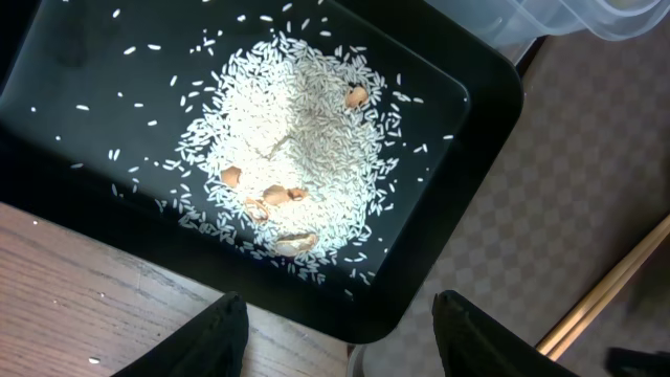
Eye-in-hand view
**Question:** Determine whether the black tray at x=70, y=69 is within 30 cm of the end-effector fingertips.
**Answer:** yes

